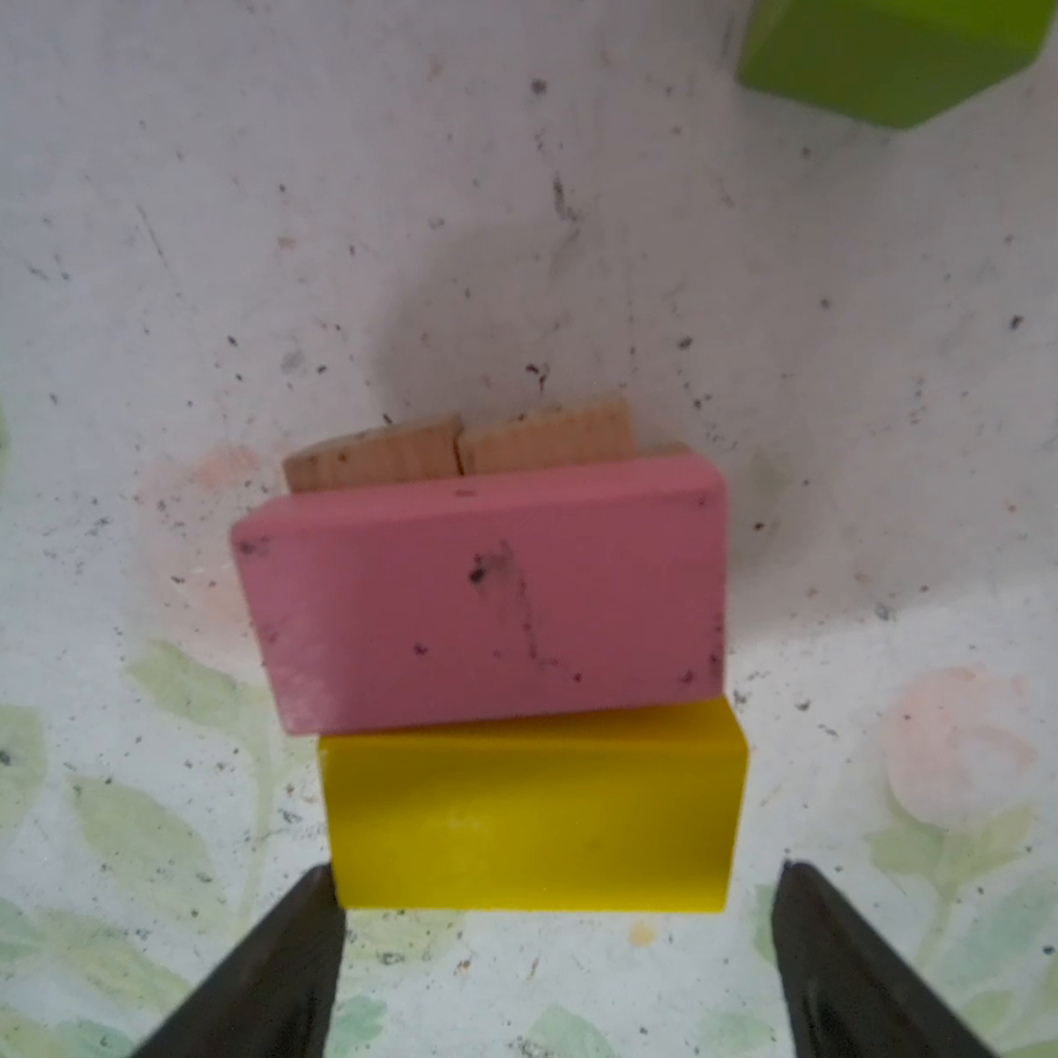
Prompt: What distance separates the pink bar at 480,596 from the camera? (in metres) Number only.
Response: 0.073

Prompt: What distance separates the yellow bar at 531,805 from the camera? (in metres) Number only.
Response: 0.083

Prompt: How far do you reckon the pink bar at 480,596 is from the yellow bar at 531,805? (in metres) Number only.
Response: 0.030

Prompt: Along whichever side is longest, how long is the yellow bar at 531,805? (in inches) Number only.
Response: 2.3

